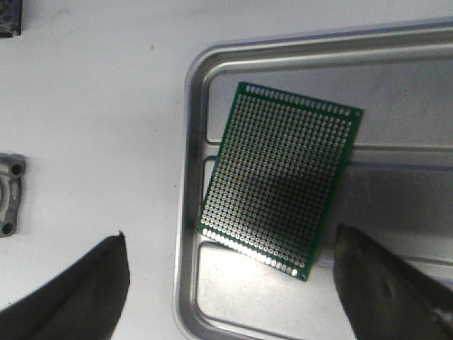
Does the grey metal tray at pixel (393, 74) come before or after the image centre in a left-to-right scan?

after

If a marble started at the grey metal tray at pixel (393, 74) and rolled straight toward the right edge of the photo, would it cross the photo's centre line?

no

